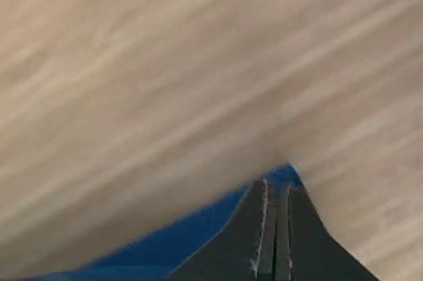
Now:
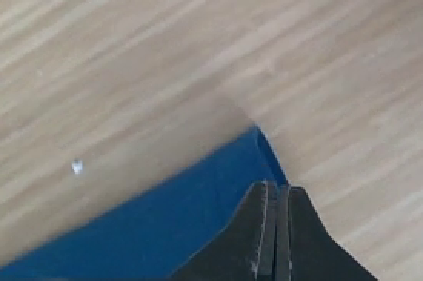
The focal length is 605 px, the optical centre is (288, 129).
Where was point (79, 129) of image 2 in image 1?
out of view
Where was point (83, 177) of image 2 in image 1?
out of view
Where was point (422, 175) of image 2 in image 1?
out of view
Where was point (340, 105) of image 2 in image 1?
out of view
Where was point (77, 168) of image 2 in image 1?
out of view
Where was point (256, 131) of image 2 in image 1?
out of view
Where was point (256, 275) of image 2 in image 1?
on the gripper
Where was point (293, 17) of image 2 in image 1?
out of view
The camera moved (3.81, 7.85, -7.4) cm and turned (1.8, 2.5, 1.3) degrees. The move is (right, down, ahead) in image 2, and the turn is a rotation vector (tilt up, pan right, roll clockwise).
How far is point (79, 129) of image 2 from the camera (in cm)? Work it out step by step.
Match in image 1: out of view, so can't triangulate
Depth ≈ 26.3 cm
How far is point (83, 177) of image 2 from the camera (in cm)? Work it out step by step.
Match in image 1: out of view, so can't triangulate
Depth ≈ 26.2 cm
